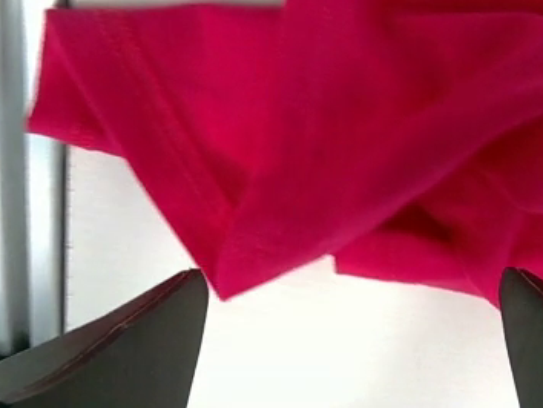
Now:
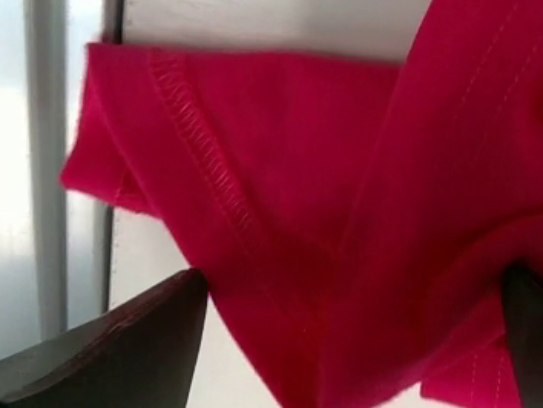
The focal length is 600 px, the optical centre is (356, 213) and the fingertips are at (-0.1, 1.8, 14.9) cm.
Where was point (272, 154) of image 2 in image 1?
[197, 85]
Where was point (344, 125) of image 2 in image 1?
[247, 52]
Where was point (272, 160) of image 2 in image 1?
[197, 90]
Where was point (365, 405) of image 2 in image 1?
[276, 273]
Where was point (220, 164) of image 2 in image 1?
[158, 98]
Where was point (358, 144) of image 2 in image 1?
[260, 66]
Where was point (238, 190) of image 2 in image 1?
[172, 117]
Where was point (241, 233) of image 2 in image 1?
[177, 150]
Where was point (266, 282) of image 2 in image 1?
[202, 187]
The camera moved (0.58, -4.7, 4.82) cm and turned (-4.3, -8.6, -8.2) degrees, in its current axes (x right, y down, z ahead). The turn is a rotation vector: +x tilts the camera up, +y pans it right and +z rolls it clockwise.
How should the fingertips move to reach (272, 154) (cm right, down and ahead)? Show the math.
Same point in image 1: (197, 85)
Lens distortion: small
With the camera's turn undone = (197, 85) rotated by (4.3, 8.6, 8.2) degrees = (311, 26)
Shift in y = 26 - 154 = -128 px
Pixels from centre = 26 - 213 = -187 px
Depth = (focal length * move down - pixels from centre * move ahead) / shift = (600 * (-4.7) - (-187) * 4.82) / (-128) = (-2820 - (-901.34)) / (-128) = -1918.66 / (-128) = 15.0 cm
Right of the camera = (x - centre x) * depth / focal length = (272 - 356) * 15.0 / 600 = -2.1 cm
Down from the camera = (y - centre y) * depth / focal length = (154 - 213) * 15.0 / 600 = -1.5 cm
Offset = (right, down, depth) - fingertips = (-2.1, -1.5, 15.0) - (-0.1, 1.8, 14.9) = (-2.0, -3.3, 0.1) cm
Between the fingers? no
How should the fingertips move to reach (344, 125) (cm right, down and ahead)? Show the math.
Same point in image 1: (247, 52)
Lens distortion: small
With the camera's turn undone = (247, 52) rotated by (4.3, 8.6, 8.2) degrees = (364, -3)
Shift in y = -3 - 125 = -128 px
Pixels from centre = -3 - 213 = -216 px
Depth = (focal length * move down - pixels from centre * move ahead) / shift = (600 * (-4.7) - (-216) * 4.82) / (-128) = (-2820 - (-1041.12)) / (-128) = -1778.88 / (-128) = 13.9 cm
Right of the camera = (x - centre x) * depth / focal length = (344 - 356) * 13.9 / 600 = -0.3 cm
Down from the camera = (y - centre y) * depth / focal length = (125 - 213) * 13.9 / 600 = -2.0 cm
Offset = (right, down, depth) - fingertips = (-0.3, -2.0, 13.9) - (-0.1, 1.8, 14.9) = (-0.2, -3.8, -1.0) cm
Between the fingers? no
